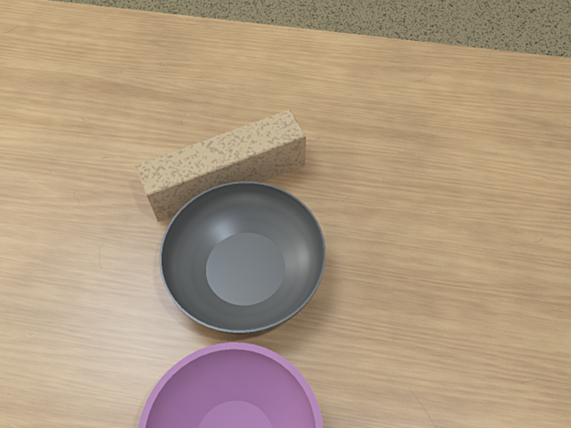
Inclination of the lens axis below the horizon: 61°
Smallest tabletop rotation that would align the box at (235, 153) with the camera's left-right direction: 24°
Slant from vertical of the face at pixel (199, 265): 67°
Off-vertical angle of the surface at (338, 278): 90°
